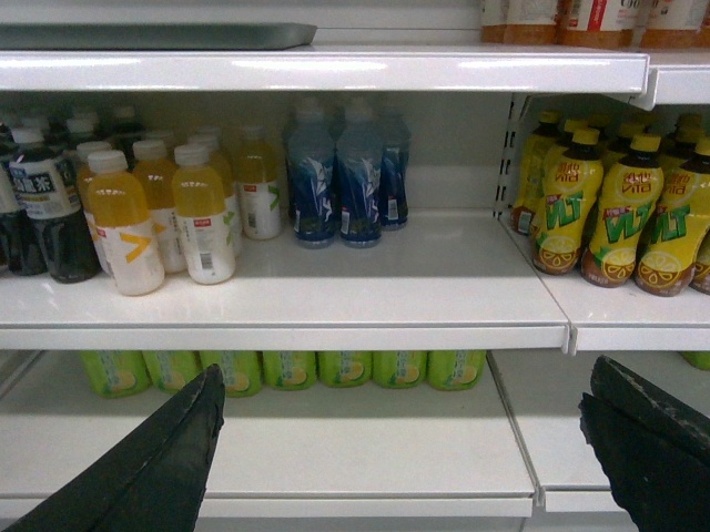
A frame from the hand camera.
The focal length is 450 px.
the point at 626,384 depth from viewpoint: 0.089 meters
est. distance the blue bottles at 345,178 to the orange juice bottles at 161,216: 0.268 meters
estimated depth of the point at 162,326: 0.545 meters
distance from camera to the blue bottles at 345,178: 0.681 meters
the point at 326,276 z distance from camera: 0.650 meters
